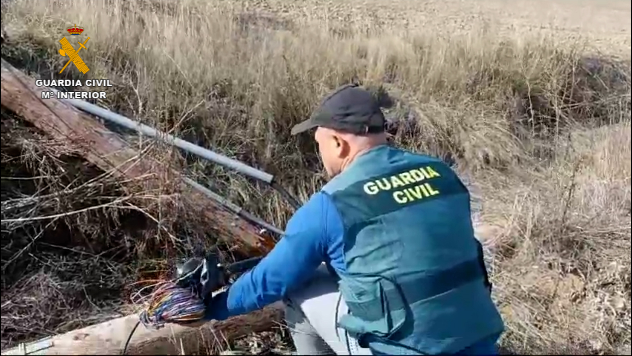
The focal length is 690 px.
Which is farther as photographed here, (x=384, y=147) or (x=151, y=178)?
(x=151, y=178)

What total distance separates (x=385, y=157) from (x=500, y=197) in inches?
102

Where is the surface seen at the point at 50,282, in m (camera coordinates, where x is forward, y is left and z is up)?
(3.48, 1.33, -0.53)

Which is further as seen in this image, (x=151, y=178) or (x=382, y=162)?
(x=151, y=178)

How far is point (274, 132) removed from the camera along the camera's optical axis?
14.5ft

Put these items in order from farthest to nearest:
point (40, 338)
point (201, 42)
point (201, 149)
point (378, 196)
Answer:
point (201, 42) → point (201, 149) → point (40, 338) → point (378, 196)

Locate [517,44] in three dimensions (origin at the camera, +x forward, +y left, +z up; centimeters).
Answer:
(598, -174, 114)

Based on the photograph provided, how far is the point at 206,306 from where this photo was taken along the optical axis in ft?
7.44

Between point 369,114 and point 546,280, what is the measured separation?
2.13 metres

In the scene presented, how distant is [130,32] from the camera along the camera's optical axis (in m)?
4.40

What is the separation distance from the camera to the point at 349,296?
206cm

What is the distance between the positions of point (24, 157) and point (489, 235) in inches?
102

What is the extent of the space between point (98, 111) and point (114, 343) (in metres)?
1.49

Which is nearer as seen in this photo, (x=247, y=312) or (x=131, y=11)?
(x=247, y=312)

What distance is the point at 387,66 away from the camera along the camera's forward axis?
5586mm

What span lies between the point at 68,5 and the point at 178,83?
2.69 ft

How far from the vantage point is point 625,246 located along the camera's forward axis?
390 centimetres

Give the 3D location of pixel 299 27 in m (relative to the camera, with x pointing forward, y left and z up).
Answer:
(5.79, 0.14, 1.25)

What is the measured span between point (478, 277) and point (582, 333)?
1788mm

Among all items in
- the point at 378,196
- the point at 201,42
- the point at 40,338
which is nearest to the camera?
the point at 378,196

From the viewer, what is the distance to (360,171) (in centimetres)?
201

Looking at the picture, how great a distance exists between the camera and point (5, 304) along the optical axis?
3342 millimetres

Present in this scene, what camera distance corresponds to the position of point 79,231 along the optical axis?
144 inches
